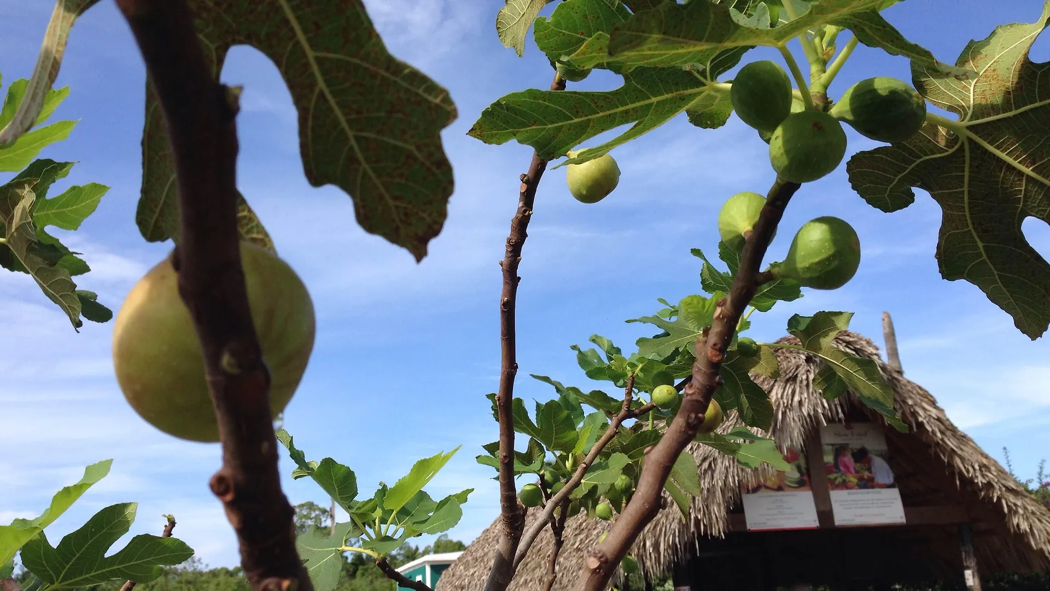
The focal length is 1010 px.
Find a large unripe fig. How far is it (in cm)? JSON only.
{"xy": [179, 354], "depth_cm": 25.8}
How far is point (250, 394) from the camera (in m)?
0.220
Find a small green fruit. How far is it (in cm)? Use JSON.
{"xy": [882, 109], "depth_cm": 35.0}
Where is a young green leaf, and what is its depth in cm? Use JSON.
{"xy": [590, 113], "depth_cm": 39.5}
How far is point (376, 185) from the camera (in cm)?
27.9
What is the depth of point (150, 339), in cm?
25.9
